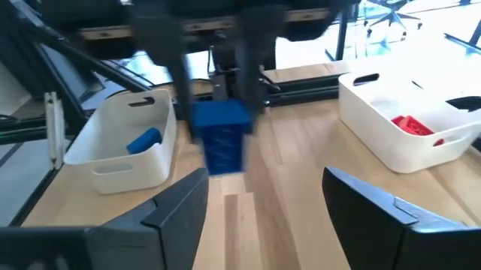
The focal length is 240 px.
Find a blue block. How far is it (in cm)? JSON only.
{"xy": [144, 139], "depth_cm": 44.5}
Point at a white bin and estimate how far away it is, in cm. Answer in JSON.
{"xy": [119, 172], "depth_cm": 35.8}
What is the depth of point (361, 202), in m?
0.076
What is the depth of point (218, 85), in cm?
53.5
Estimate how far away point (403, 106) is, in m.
0.465
